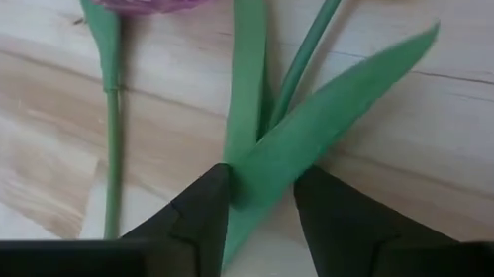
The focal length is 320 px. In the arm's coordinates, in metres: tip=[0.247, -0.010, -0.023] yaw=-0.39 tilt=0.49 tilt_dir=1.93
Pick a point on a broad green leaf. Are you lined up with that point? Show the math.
Broad green leaf: at (293, 145)
Going straight down, the gripper lands at: (264, 173)
Error right in the image ~ 0.012 m
Error up in the image ~ 0.010 m
Image right, in the arm's axes = (cos(yaw), sin(yaw)) = (cos(-0.39), sin(-0.39)) = (0.925, -0.380)
Image up, in the arm's axes = (-sin(yaw), cos(yaw)) = (0.380, 0.925)
Move = error right * image right + error up * image up = 0.012 * (0.925, -0.380) + 0.010 * (0.380, 0.925) = (0.015, 0.005) m
Target = tip + move = (0.247, -0.010) + (0.015, 0.005) = (0.262, -0.005) m
Length of the move = sqrt(0.015**2 + 0.005**2) = 0.016 m
Lined up (within 0.02 m)? 0.016 < 0.02, so yes
